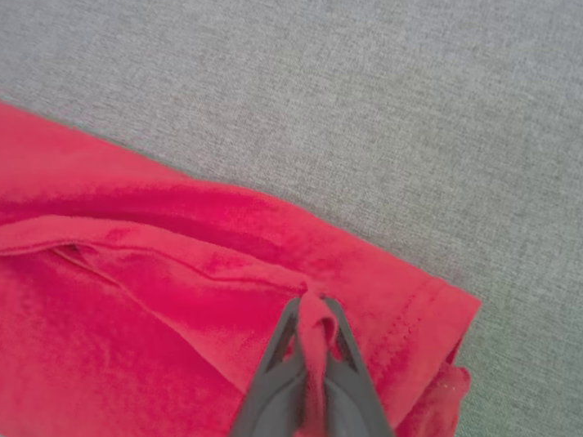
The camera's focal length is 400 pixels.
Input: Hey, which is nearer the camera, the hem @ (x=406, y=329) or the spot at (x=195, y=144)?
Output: The closer one is the hem @ (x=406, y=329).
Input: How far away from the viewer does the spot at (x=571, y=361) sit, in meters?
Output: The depth is 0.139 m.
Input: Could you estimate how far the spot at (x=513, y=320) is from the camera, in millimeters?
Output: I'd say 145 mm.
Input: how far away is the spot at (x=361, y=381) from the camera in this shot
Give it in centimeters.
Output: Around 7.1 cm.
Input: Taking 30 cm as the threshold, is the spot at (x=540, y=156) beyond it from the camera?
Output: no
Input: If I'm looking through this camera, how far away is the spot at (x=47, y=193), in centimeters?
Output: About 16.3 cm from the camera.
